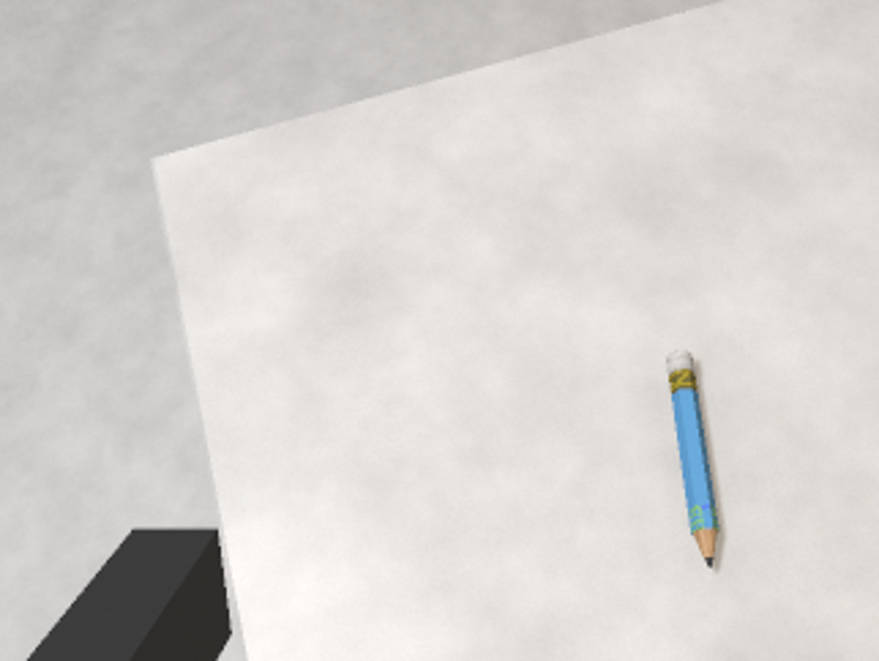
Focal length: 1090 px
The approach depth from the fingertips to the spot at (285, 656) is about 0.240 meters.
Ignoring sideways offset, the pencil is ahead of the fingertips along the approach axis by 0.291 meters.
The end effector points straight at the spot at (285, 656) after shifting 0.117 meters left and 0.189 meters down.
